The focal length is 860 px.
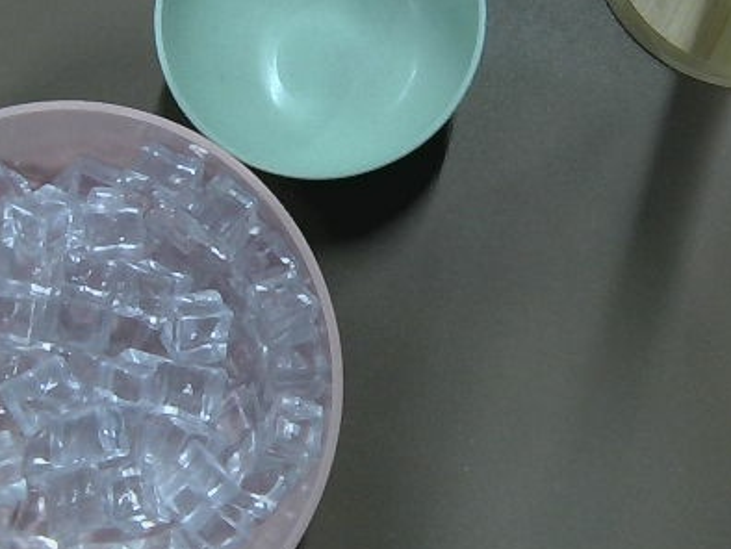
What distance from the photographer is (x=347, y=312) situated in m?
0.393

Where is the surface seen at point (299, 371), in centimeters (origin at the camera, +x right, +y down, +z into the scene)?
(-2.4, 3.6, 31.8)

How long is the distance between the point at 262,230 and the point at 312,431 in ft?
0.243

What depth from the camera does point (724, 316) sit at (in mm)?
379

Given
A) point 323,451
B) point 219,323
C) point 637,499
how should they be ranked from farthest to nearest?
point 637,499 > point 219,323 > point 323,451

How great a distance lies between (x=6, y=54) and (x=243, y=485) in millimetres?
237

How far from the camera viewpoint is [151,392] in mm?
349

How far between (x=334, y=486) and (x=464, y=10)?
8.47 inches

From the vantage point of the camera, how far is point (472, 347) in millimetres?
387

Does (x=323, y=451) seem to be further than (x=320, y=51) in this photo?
No

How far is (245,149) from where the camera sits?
1.176ft

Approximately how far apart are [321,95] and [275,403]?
5.80 inches

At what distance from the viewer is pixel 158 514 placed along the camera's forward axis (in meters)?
0.338

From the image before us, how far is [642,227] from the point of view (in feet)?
1.261

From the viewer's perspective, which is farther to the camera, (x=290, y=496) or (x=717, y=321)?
(x=717, y=321)

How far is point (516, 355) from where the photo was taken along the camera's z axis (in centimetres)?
38.5

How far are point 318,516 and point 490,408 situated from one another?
90mm

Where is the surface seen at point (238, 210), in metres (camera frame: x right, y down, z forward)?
(-0.046, -0.023, 0.314)

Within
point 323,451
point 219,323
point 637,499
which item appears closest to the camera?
point 323,451

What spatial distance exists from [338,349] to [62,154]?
0.134 m

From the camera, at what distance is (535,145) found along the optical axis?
1.282 feet

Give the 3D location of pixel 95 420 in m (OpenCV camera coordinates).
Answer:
(-0.105, 0.057, 0.342)
